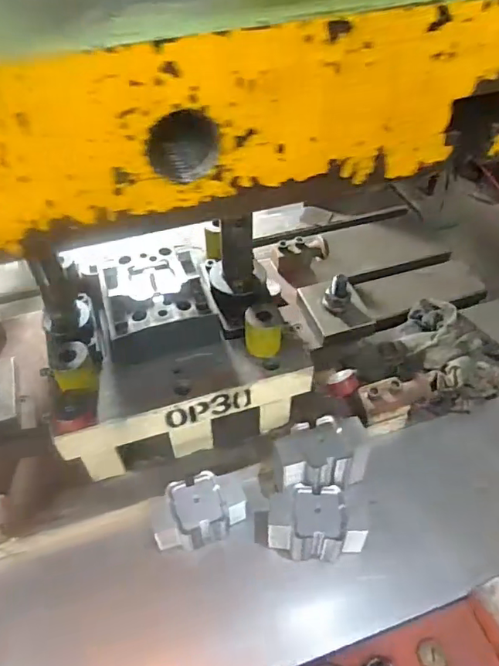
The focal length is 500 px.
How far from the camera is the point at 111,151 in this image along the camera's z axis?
0.198 metres

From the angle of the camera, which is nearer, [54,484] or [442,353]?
[54,484]

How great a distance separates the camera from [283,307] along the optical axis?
2.557 feet

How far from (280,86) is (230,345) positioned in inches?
15.72

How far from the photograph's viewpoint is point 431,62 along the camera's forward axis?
217mm

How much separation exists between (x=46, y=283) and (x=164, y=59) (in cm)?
39.6

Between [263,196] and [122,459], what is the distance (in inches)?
16.66

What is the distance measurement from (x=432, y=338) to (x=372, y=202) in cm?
43.5

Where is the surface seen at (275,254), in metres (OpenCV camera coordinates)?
(0.042, -0.128, 0.814)

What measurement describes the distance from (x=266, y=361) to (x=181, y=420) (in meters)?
0.116

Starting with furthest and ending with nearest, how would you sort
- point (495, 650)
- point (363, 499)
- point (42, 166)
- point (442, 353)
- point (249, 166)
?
point (442, 353), point (363, 499), point (495, 650), point (249, 166), point (42, 166)

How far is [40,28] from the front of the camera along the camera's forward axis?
178 mm

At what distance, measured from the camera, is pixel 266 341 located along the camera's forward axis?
56.9 cm

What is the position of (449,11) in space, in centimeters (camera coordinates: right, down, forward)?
(8.1, -13.1, 20.3)

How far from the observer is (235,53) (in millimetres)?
188

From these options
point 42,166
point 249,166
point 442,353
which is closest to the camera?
point 42,166

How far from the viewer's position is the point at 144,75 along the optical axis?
18.3 cm

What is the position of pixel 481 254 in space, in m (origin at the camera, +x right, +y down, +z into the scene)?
(0.925, -0.313, 1.993)

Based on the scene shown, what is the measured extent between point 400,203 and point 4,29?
100.2 cm

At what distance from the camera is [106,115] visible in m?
0.189

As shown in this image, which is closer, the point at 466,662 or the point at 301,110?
the point at 301,110

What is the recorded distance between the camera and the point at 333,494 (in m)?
0.536

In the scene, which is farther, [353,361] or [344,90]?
[353,361]
